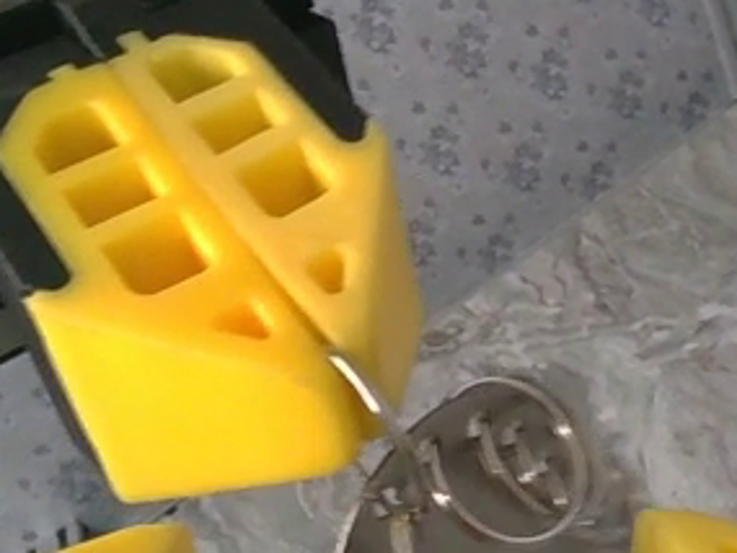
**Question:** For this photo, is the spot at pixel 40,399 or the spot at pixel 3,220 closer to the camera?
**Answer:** The spot at pixel 3,220

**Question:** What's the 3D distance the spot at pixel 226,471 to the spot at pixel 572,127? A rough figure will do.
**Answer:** 32 inches

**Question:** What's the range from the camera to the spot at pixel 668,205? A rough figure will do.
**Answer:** 32 inches

